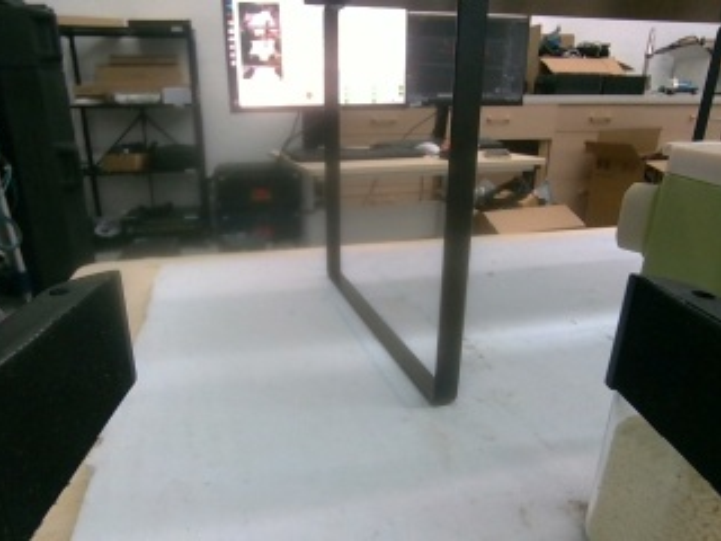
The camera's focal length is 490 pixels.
Measured from the camera, is the surface at (555, 156) farther than the surface at (523, 503)?
[a] No
[b] Yes
[b] Yes
Measured from the camera, is the surface at (289, 77) farther than the surface at (586, 483)?
[a] Yes
[b] No
[a] Yes
Measured from the camera, is the surface at (111, 179) farther than the surface at (266, 429)?
[a] No
[b] Yes
[b] Yes
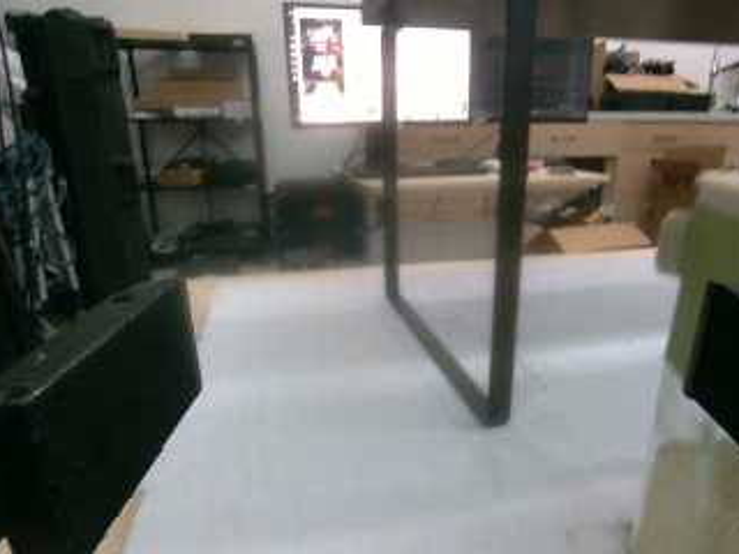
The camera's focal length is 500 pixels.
Measured from the camera, is the surface at (458, 250) farther than the surface at (703, 162)?
[a] No
[b] Yes
[a] No
Measured from the camera, is the surface at (275, 324) farther than the surface at (220, 139)?
[a] No
[b] Yes
[a] No
Measured from the camera, is the surface at (414, 213) farther than the surface at (285, 130)?
[a] No
[b] Yes
[a] No
